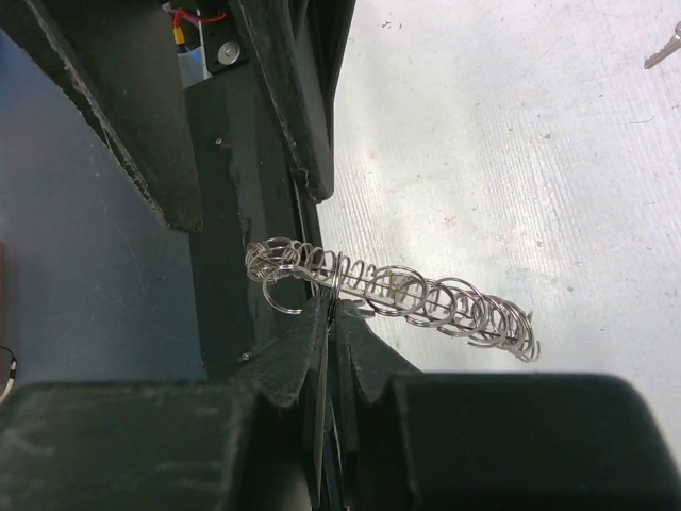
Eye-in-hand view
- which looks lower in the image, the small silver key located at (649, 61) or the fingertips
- In the image, the fingertips appear lower than the small silver key located at (649, 61).
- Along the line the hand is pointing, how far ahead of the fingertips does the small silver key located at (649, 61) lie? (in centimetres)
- 25.9 centimetres in the pointing direction.
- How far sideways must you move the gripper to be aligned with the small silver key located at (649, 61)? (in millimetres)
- Estimate: 259 millimetres to the right.
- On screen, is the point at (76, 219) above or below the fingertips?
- In the photo, the point at (76, 219) is above the fingertips.
